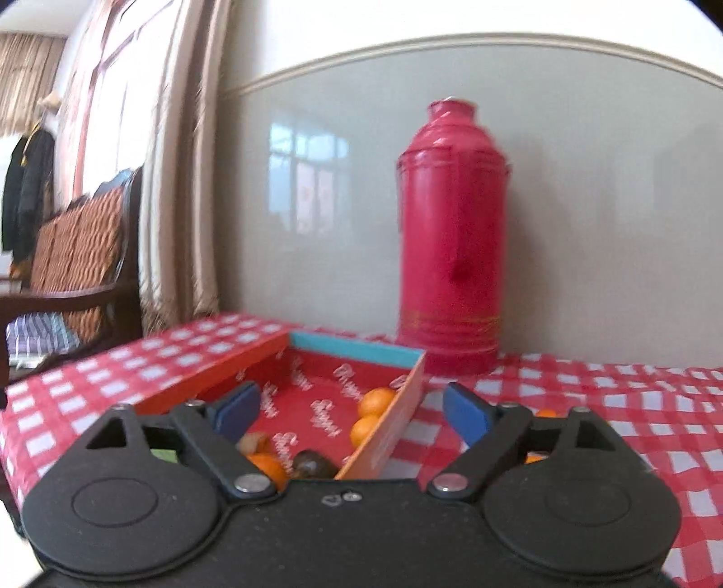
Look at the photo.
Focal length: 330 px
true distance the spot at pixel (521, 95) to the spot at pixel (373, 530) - 0.589m.
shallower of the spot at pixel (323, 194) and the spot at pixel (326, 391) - The spot at pixel (326, 391).
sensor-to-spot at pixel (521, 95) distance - 0.411m.
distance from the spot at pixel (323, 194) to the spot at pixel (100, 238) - 0.702m.
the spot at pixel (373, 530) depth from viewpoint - 0.046m.
